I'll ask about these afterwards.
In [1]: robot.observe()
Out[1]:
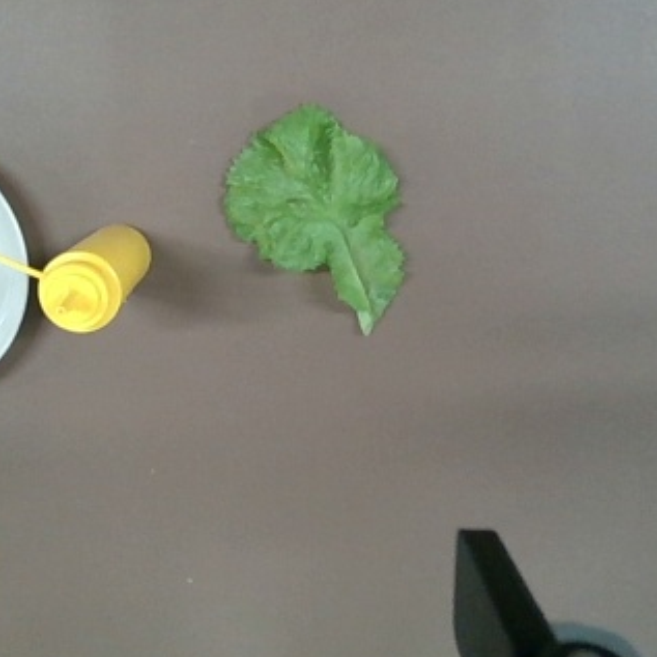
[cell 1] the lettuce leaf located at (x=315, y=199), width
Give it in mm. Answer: About 146 mm.
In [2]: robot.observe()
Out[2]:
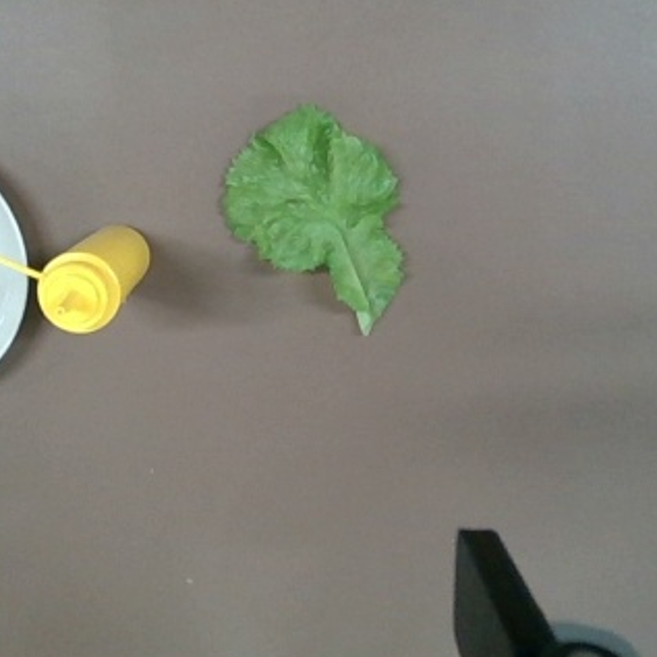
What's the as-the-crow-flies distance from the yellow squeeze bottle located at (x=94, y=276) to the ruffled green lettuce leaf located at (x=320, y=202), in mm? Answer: Close to 190 mm.
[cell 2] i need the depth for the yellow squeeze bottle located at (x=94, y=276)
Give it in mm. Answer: It's roughly 446 mm from the lens.
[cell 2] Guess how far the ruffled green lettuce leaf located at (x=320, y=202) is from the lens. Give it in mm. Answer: Maybe 574 mm.
